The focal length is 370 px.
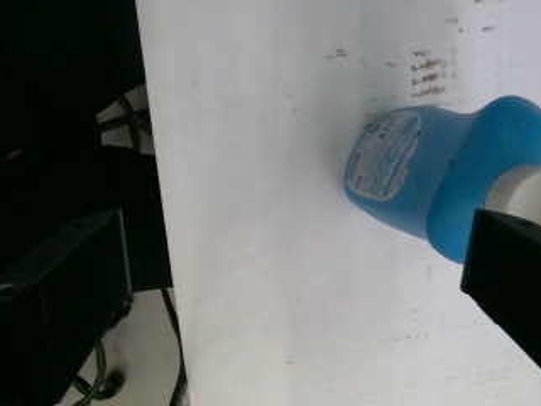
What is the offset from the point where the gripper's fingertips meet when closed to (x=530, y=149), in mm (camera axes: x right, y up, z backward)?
(104, 29, -44)

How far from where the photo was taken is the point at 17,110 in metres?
0.380

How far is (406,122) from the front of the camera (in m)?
0.250

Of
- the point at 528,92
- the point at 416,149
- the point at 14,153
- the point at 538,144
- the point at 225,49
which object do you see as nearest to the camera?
the point at 538,144

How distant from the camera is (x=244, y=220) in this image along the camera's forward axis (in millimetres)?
330

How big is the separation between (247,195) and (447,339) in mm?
241

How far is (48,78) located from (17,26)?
0.183 feet

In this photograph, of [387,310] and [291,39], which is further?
[387,310]

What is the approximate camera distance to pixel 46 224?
0.404 metres

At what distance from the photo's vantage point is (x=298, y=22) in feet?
0.986

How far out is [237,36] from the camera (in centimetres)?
30.0

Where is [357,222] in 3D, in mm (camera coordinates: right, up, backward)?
(79, -18, -335)

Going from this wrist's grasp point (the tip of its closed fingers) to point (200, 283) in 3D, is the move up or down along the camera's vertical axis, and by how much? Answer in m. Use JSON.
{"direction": "down", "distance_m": 0.068}

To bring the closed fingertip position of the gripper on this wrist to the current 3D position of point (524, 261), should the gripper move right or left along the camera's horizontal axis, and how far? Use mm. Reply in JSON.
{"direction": "right", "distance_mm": 49}

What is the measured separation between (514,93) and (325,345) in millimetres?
284

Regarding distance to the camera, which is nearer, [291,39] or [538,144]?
[538,144]

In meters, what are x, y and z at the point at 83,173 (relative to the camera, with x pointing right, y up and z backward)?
(-0.225, 0.036, -0.435)

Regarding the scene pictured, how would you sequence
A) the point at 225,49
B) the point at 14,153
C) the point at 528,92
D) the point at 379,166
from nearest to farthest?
the point at 379,166
the point at 225,49
the point at 528,92
the point at 14,153

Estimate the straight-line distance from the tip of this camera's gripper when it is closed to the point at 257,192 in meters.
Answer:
0.214

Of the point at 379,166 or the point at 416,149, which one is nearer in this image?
the point at 416,149

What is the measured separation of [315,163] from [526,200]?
0.639 feet

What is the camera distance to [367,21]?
0.996 ft

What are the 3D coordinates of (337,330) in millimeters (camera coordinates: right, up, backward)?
(64, -123, -354)

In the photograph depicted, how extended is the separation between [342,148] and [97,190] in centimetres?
29.6

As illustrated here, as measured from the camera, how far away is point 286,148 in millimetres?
319

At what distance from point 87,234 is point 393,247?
12.01 inches

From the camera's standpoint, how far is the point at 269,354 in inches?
13.99
